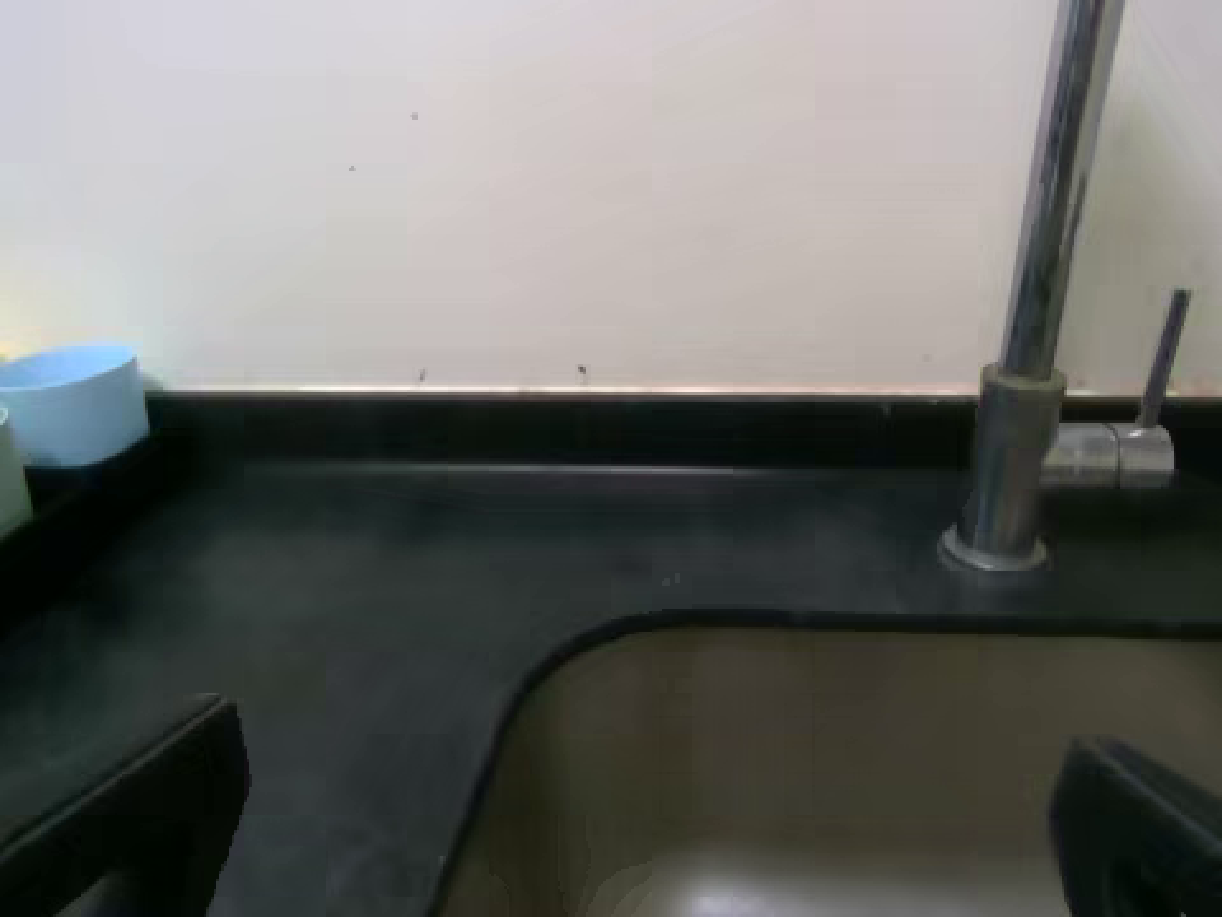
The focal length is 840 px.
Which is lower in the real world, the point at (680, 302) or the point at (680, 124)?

Of the point at (680, 302) and the point at (680, 124), the point at (680, 302) is lower.

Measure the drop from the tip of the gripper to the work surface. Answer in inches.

The fingertips are 6.6 inches off the work surface.

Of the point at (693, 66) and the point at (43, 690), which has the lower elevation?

Of the point at (693, 66) and the point at (43, 690), the point at (43, 690) is lower.

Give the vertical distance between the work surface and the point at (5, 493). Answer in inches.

The point at (5, 493) is 2.1 inches above the work surface.

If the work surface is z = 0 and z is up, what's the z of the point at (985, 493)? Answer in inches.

Measured up from the work surface, the point at (985, 493) is at 1.4 inches.

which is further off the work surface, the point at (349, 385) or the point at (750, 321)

Of the point at (349, 385) and the point at (750, 321), the point at (750, 321) is higher.

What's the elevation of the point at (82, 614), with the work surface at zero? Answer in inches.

Measured up from the work surface, the point at (82, 614) is at 0.0 inches.

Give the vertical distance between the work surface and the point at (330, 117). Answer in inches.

The point at (330, 117) is 7.8 inches above the work surface.

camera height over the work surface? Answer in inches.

The lens's height over the work surface is 9.6 inches.

